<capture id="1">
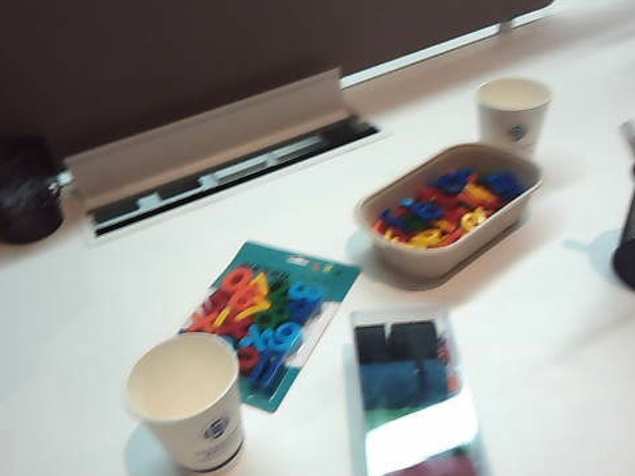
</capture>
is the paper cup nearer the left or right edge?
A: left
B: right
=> A
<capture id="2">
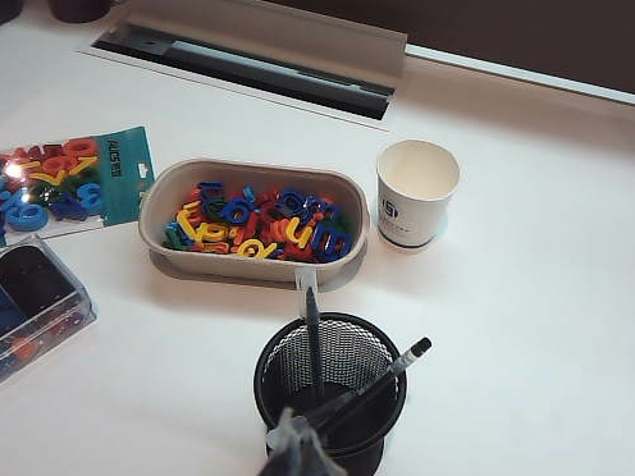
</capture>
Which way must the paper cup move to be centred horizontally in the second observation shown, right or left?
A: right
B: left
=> B
